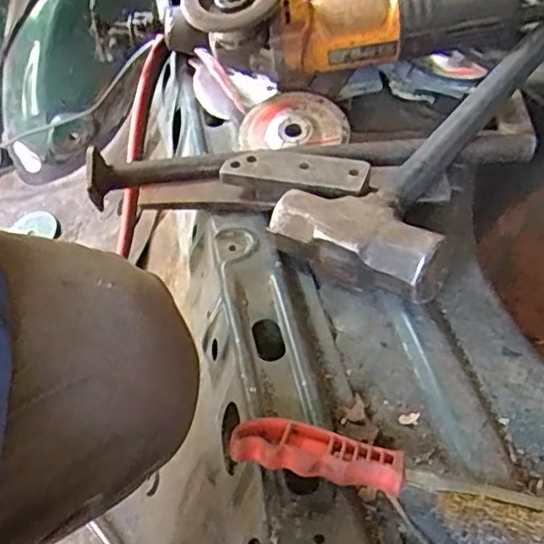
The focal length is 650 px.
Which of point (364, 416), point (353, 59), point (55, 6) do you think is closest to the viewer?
point (364, 416)

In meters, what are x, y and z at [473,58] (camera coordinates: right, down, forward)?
(0.194, -0.204, 0.674)

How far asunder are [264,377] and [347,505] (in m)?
0.102

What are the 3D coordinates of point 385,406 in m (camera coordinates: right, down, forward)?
(0.071, 0.086, 0.408)

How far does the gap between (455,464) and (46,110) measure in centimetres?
84.6

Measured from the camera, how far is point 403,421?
1.300ft

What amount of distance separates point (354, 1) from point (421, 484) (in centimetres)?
44.6

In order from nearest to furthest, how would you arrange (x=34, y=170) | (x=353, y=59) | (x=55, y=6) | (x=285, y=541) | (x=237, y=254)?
(x=285, y=541) → (x=237, y=254) → (x=353, y=59) → (x=55, y=6) → (x=34, y=170)

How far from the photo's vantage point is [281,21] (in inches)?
23.43

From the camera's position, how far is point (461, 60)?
67.7 cm

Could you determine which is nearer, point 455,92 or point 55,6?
point 455,92

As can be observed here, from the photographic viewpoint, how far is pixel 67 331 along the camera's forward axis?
11.53 inches

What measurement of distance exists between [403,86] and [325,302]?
282 millimetres

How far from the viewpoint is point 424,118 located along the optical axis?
647mm

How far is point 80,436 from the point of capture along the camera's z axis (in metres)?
0.291

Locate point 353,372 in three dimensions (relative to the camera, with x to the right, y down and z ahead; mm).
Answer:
(54, 68, 430)

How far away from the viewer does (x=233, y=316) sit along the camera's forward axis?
466mm

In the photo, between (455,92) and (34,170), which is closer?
(455,92)

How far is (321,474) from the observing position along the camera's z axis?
34.5 centimetres

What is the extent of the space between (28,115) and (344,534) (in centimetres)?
87.7

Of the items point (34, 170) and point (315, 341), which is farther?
point (34, 170)

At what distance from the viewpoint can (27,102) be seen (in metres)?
1.005

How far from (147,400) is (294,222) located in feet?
0.709
